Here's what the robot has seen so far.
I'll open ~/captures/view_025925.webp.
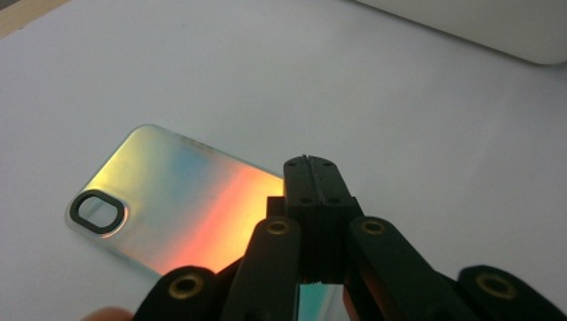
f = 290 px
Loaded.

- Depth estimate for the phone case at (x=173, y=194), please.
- 17.1 cm from the camera.
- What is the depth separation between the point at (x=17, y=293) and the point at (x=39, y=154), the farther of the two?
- Something like 4.4 cm.
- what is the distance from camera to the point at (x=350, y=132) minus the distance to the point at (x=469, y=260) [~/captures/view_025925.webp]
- Around 4.3 cm, I think.
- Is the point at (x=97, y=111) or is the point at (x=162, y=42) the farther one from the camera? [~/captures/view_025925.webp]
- That's the point at (x=162, y=42).
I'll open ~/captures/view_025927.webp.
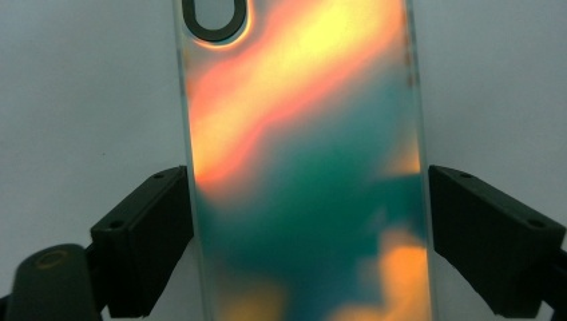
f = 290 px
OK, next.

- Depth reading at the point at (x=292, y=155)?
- That's 8.7 cm.
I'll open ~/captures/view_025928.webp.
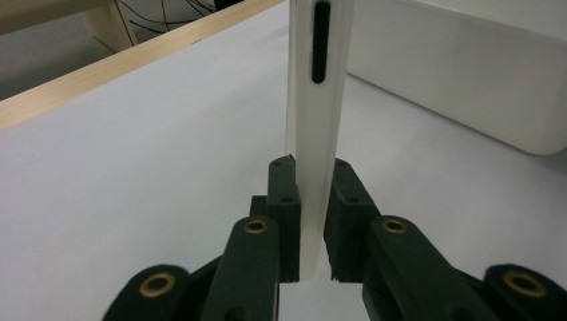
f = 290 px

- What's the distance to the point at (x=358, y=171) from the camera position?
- Approximately 24.2 cm.
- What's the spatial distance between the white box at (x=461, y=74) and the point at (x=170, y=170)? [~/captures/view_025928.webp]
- roughly 25.9 cm
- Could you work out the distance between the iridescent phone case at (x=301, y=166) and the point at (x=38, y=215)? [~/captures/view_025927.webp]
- About 9.7 cm apart.
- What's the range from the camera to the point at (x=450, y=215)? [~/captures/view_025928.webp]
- 21.4 cm, roughly.
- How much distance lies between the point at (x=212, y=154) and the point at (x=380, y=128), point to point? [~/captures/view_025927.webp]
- I'd say 5.1 cm.
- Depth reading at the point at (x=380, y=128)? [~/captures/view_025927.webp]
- The camera is 8.6 cm from the point at (x=380, y=128).
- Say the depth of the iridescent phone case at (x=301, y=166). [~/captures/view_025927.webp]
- 8.7 cm, roughly.
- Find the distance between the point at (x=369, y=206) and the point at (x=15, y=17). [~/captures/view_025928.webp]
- It comes to 180.4 cm.
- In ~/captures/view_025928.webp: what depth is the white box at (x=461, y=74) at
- That's 24.3 cm.
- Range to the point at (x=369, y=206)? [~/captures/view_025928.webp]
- About 7.9 cm from the camera.
